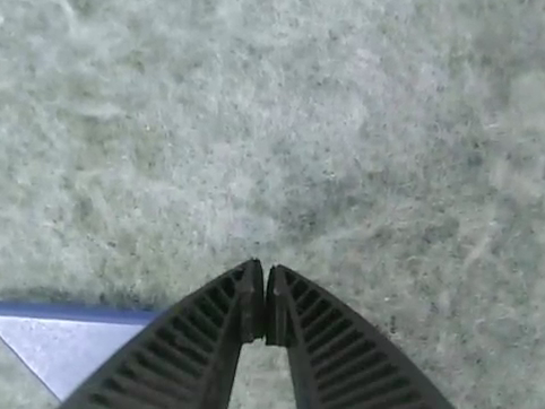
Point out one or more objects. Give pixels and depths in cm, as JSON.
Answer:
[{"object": "indigo triangle", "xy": [50, 342], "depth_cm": 13.5}]

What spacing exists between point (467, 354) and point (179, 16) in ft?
0.423

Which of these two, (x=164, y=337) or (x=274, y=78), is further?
(x=274, y=78)

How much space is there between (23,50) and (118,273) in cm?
6.5

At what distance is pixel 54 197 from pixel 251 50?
67 millimetres

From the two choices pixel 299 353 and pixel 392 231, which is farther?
pixel 392 231

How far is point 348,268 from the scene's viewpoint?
148 mm

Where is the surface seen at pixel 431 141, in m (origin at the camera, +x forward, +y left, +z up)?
(0.147, -0.047, 0.018)

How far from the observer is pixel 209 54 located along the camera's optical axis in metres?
0.142

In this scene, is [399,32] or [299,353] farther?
[399,32]

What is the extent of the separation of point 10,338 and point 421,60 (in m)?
0.134

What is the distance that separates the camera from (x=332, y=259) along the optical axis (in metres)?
0.148

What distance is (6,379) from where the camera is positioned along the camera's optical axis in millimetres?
144

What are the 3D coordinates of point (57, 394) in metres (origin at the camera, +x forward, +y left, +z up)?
(0.137, 0.056, -0.049)

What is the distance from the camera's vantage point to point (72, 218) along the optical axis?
0.143m

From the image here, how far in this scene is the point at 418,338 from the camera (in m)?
0.151

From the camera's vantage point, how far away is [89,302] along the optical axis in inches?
5.68

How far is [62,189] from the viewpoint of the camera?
142 millimetres
